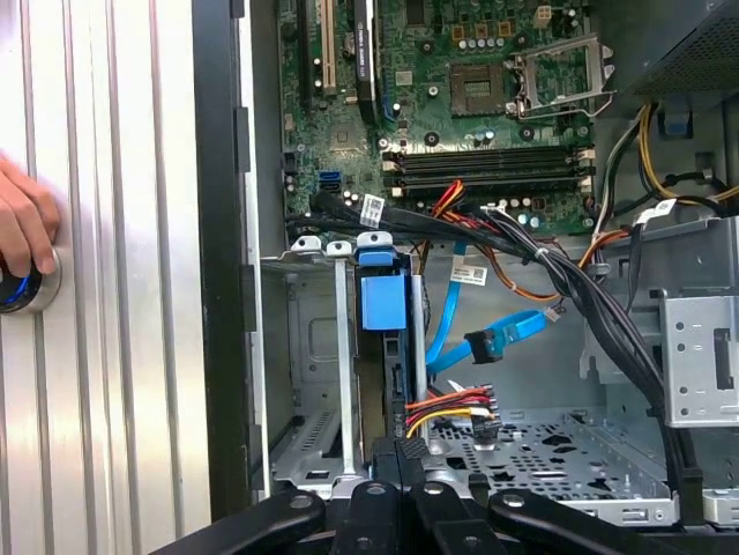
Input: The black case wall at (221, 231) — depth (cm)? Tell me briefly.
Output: Its depth is about 21.3 cm.
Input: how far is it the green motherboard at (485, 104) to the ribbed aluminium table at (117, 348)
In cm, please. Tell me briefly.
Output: approx 37.3 cm
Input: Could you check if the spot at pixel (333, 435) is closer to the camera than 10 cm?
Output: no
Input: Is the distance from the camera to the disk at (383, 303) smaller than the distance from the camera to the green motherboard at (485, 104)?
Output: yes
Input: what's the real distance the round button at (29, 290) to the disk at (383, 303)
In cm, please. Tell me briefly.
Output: Roughly 33.2 cm.
